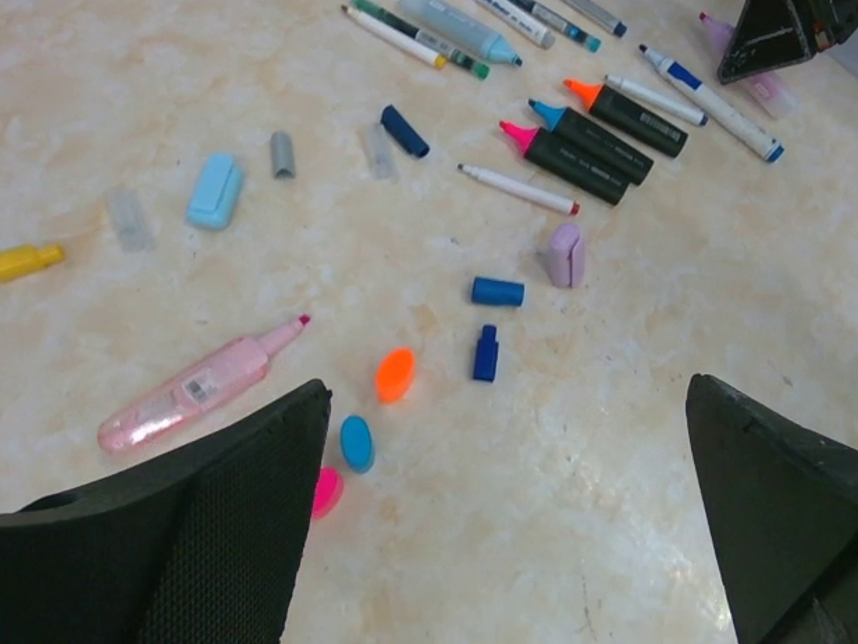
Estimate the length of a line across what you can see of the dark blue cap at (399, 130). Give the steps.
True size ≈ 4.3 cm
Opposite edges: (382, 110), (423, 156)
Apparent size = √((423 - 382)² + (156 - 110)²) = 62 px
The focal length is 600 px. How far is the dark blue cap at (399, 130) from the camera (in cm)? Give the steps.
Distance from the camera = focal length · true size / apparent size = 600 · 4.3 / 62 = 41.6 cm
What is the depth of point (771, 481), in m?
0.101
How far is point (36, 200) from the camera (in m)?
0.352
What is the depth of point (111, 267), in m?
0.345
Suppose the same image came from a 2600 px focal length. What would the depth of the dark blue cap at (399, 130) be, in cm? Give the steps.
Distance from the camera = focal length · true size / apparent size = 2600 · 4.3 / 62 = 180.3 cm
